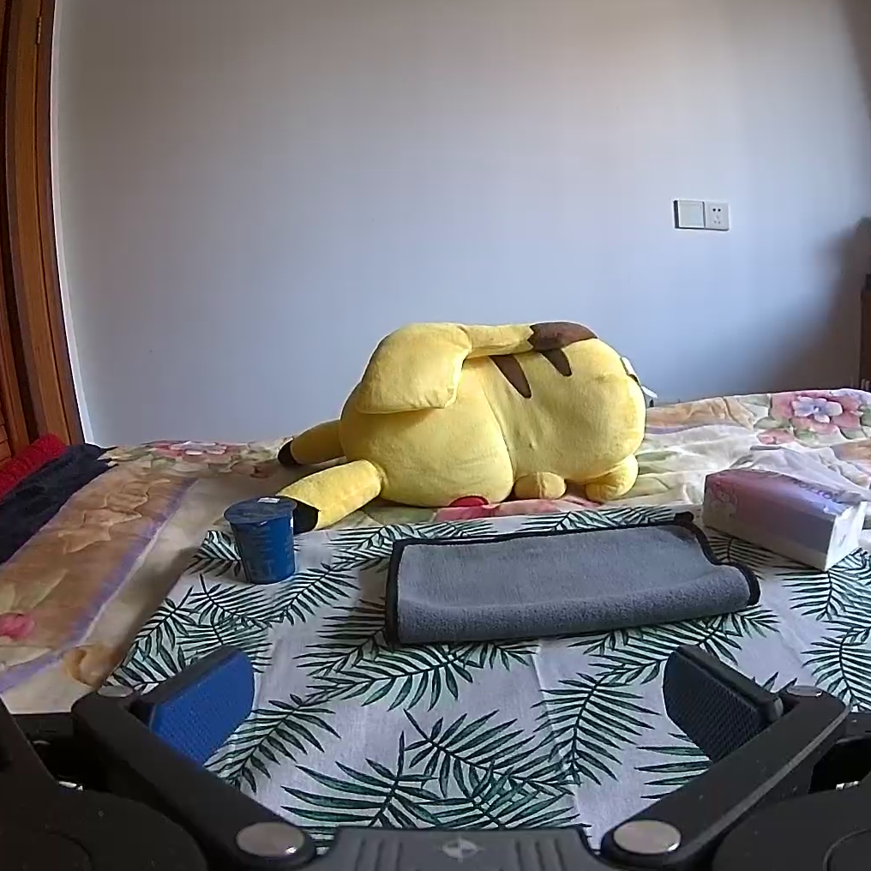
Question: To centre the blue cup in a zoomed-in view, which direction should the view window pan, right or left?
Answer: Left.

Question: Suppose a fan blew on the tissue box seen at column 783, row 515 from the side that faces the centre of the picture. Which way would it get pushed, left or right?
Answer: Right.

